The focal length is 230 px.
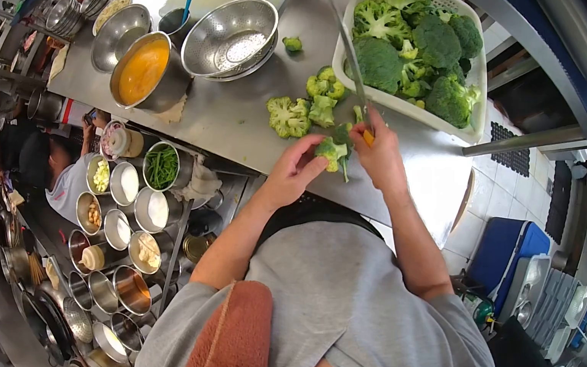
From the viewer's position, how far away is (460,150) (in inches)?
19.11

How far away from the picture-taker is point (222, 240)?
36.9 centimetres

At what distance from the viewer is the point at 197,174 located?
551 millimetres

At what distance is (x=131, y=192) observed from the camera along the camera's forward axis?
1.751 feet

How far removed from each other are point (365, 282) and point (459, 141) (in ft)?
1.57

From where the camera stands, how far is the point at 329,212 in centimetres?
49.9

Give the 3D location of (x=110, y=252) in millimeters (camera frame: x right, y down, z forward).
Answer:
(-542, 202, 515)

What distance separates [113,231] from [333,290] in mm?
664

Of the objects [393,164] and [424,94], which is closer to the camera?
[393,164]

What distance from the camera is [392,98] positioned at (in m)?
0.38

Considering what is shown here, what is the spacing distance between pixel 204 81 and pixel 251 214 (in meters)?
0.39

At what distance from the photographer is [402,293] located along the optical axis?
0.775 ft

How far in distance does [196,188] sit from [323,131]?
0.34 metres

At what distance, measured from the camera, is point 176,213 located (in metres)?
0.57

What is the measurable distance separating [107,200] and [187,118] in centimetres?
41.1

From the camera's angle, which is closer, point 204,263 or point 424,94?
point 204,263

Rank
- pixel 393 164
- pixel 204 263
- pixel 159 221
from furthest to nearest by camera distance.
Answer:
pixel 159 221 → pixel 204 263 → pixel 393 164

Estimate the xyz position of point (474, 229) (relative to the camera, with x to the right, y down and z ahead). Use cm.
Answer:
(126.5, 29.8, 123.9)

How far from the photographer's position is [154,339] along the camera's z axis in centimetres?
18.7

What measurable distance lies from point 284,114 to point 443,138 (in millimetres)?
393

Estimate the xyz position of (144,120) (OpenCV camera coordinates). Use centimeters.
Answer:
(-40.0, -17.6, 52.4)

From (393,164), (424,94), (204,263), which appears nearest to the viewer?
(393,164)
